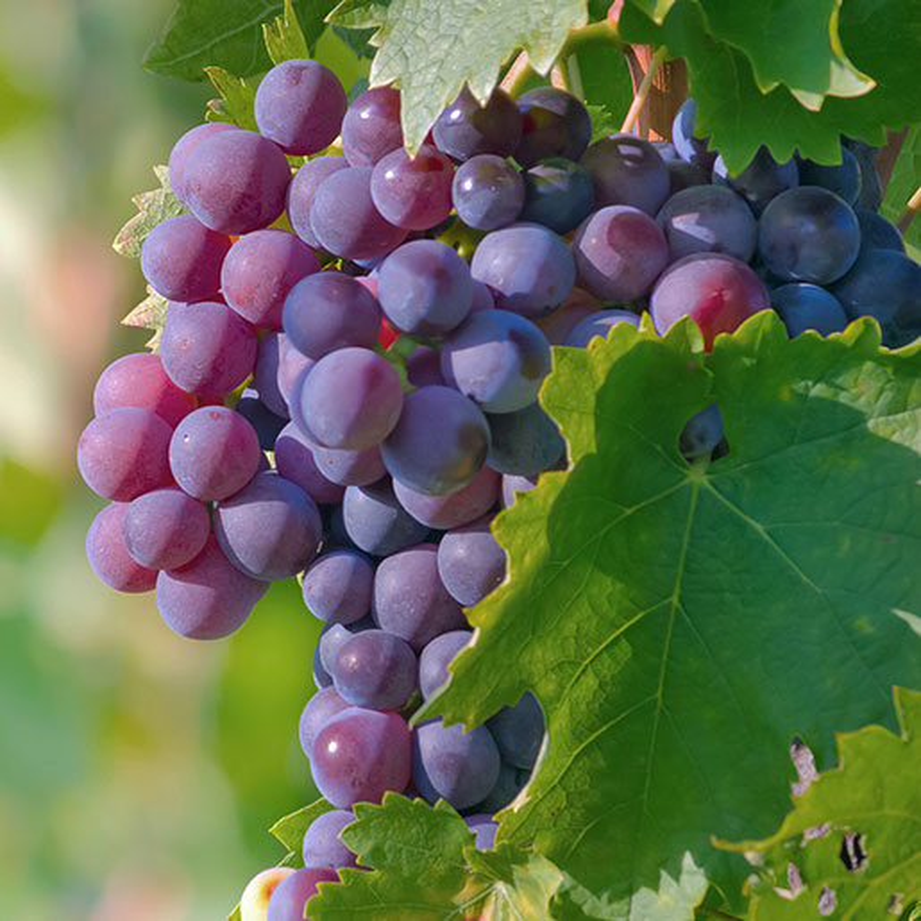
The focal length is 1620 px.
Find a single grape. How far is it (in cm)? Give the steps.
Position in the image: (707, 294)
Endpoints: (650, 299), (766, 290)
Apparent size = √((766 - 650)² + (299 - 290)²) = 116 px
Actual size ≈ 1.8 cm
Depth = focal length · actual size / apparent size = 1620 · 1.8 / 116 = 25.1 cm
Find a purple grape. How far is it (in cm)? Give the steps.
Position in the image: (208, 596)
Endpoints: (158, 605), (267, 585)
Apparent size = √((267 - 158)² + (605 - 585)²) = 111 px
Actual size ≈ 1.9 cm
Depth = focal length · actual size / apparent size = 1620 · 1.9 / 111 = 27.7 cm
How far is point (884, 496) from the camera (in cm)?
24.8
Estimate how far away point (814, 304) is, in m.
0.257
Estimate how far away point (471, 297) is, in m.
0.247
